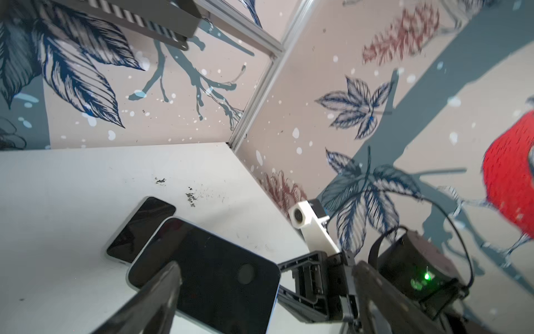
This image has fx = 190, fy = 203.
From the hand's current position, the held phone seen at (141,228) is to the left.
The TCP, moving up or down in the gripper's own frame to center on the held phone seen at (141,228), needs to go 20.6 centimeters down.
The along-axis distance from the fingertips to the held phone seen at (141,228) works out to 23.4 centimeters.
